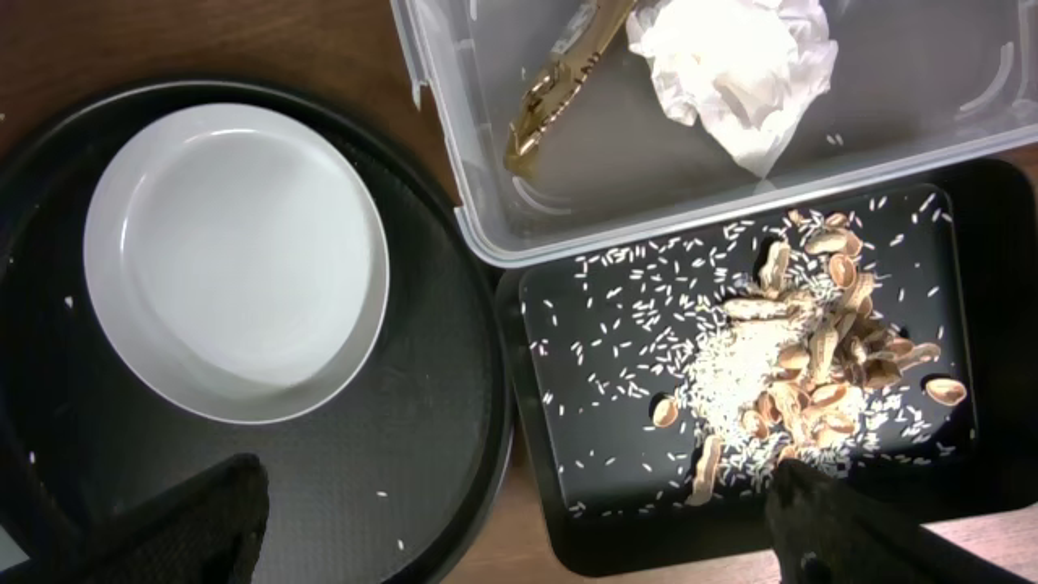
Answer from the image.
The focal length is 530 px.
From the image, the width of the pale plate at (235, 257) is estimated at 18.1 centimeters.
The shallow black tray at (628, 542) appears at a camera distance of 31.9 centimeters.
